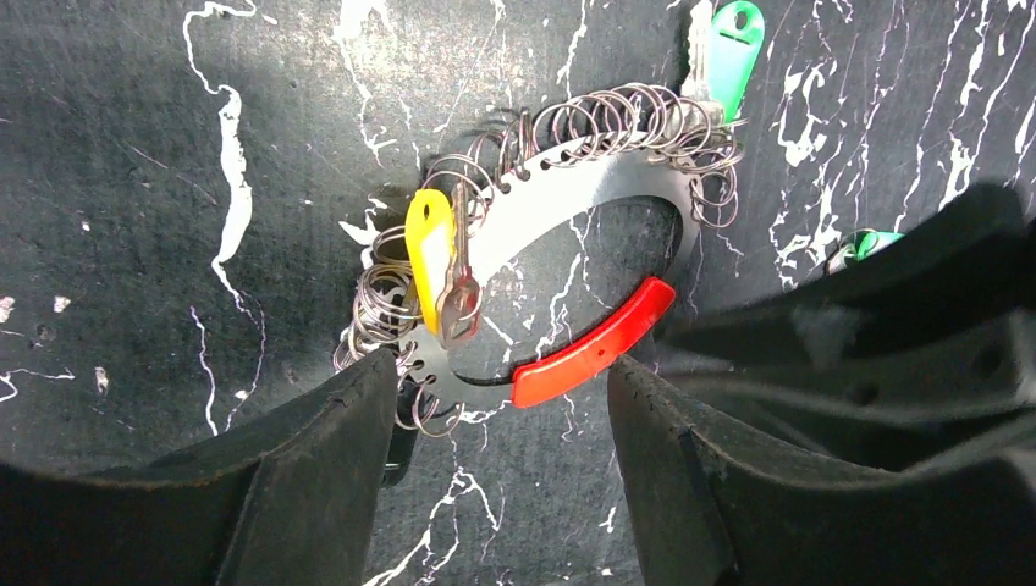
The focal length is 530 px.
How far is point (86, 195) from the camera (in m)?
0.14
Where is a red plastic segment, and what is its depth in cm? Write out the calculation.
Position in the image: (549, 377)
Endpoints: (512, 401), (674, 291)
Size in the image = √((674 − 512)² + (401 − 291)²) = 196 px
True size ≈ 8.2 cm
Distance from the camera = focal length × true size ÷ size in the image = 530 × 8.2 ÷ 196 = 22.2 cm
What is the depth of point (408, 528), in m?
0.21
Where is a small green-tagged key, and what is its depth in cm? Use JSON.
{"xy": [736, 45], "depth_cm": 19.5}
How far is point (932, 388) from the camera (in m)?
0.14
